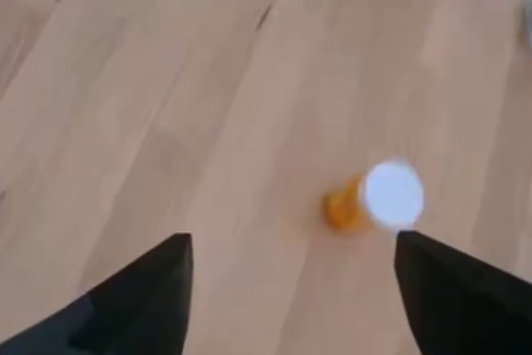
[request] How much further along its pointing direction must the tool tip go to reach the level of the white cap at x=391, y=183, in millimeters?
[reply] Roughly 191mm.
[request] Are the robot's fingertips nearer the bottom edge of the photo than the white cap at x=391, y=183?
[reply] Yes.
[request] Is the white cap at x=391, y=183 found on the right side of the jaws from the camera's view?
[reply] Yes.
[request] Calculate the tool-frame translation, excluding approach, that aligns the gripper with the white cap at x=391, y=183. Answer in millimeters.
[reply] 81mm right, 56mm down.
